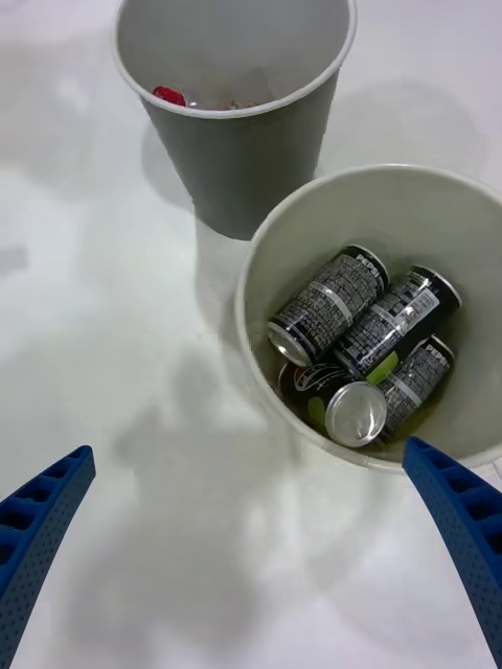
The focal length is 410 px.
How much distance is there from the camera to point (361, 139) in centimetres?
55.8

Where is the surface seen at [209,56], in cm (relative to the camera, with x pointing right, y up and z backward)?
(-4.0, 30.5, -44.2)

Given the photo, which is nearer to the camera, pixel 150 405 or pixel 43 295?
pixel 150 405

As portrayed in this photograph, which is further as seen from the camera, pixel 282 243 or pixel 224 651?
pixel 224 651

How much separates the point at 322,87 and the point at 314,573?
0.446 metres

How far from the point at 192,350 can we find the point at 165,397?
63 mm

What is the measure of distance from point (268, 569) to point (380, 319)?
0.275 m

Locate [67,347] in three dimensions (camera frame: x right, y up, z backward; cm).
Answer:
(-22.0, -1.2, -50.3)

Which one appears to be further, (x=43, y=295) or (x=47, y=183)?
(x=47, y=183)

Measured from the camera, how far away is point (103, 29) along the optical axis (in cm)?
66.7

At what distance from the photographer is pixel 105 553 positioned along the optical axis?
42.7cm

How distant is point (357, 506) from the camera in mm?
427

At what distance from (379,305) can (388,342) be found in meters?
0.035

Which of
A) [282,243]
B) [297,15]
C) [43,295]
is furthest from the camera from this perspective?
[43,295]

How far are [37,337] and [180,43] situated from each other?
14.55 inches

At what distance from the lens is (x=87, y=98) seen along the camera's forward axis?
2.051 ft

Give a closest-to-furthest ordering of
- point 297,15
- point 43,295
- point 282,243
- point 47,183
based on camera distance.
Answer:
point 282,243
point 297,15
point 43,295
point 47,183

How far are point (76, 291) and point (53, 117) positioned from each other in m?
0.300

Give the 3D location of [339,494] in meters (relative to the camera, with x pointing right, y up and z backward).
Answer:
(0.097, -0.165, -0.430)

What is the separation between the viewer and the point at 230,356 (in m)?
0.485

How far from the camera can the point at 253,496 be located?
17.19 inches

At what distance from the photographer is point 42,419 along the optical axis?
0.477m

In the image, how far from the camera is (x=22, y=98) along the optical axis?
634 mm
